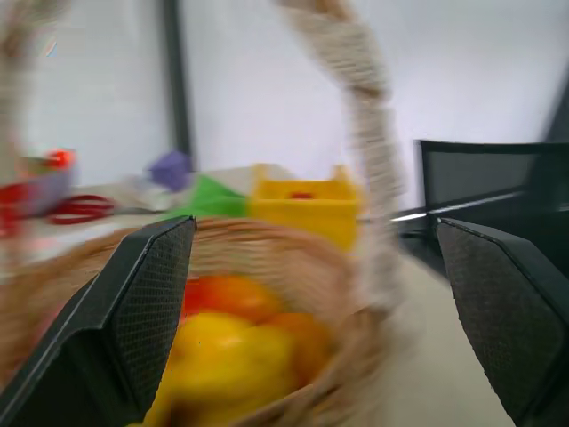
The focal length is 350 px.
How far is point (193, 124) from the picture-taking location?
82.9 cm

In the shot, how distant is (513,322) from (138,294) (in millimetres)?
72

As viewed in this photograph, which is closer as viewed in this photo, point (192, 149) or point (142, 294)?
point (142, 294)

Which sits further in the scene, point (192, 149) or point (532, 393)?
point (192, 149)

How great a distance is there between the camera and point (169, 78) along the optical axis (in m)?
0.795

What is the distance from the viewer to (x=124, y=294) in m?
0.061

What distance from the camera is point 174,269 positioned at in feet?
0.281

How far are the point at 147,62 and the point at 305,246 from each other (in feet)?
2.299

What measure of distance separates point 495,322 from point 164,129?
2.755 feet

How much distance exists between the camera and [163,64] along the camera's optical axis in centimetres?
78.7

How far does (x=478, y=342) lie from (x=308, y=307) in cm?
16.9

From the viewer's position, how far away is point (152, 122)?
808 mm

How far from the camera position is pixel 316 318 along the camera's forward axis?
22.6 centimetres

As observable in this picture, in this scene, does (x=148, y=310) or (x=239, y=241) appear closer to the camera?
(x=148, y=310)

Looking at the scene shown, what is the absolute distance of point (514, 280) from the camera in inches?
2.65

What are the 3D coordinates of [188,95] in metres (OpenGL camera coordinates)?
(-0.214, 0.272, -0.811)

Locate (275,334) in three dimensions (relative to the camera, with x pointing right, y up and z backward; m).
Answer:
(-0.003, -0.067, -0.193)

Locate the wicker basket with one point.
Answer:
(293, 391)
